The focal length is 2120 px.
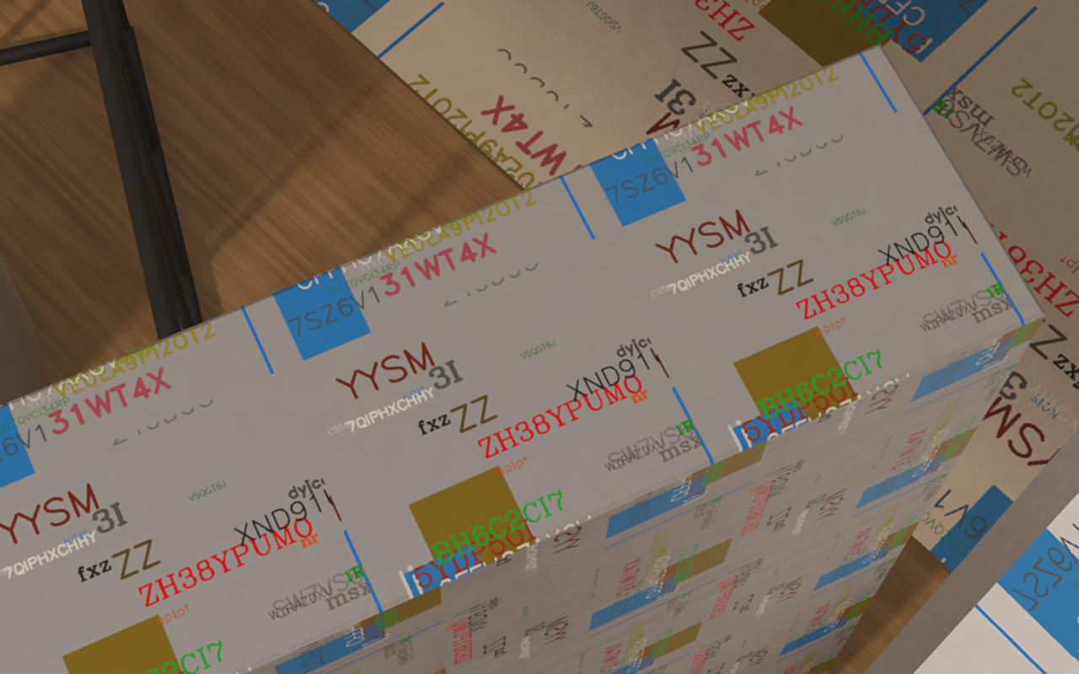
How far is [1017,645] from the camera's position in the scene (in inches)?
19.10

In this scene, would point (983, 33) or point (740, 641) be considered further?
point (983, 33)

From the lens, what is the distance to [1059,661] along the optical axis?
47.8 centimetres

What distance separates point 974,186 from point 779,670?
3.516ft

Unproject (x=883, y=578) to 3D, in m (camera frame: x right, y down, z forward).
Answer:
(0.079, 0.056, 0.489)

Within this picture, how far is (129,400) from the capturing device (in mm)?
338

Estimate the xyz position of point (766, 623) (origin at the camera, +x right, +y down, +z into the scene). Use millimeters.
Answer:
(51, 64, 473)

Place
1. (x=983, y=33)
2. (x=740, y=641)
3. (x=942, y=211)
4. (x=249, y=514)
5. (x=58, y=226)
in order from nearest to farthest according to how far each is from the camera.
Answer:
(x=249, y=514), (x=942, y=211), (x=740, y=641), (x=58, y=226), (x=983, y=33)

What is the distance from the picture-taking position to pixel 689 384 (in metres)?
0.342

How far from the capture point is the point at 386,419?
33.8cm

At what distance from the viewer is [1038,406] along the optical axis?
1.490 metres

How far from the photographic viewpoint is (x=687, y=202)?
35.5 centimetres

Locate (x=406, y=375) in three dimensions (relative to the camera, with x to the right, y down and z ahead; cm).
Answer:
(-2.1, 0.6, 34.1)

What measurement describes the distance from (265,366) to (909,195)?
0.111 meters

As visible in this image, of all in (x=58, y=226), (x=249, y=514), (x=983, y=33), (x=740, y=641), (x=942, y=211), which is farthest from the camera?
(x=983, y=33)

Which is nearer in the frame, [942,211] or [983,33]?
[942,211]

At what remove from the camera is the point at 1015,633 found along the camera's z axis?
1.587 ft

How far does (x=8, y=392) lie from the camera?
61.6cm

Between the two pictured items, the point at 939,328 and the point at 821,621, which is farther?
the point at 821,621

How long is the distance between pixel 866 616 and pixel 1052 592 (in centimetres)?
15.5

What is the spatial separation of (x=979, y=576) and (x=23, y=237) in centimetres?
32.8

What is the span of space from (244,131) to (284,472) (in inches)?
14.15

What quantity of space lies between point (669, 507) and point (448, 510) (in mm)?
39
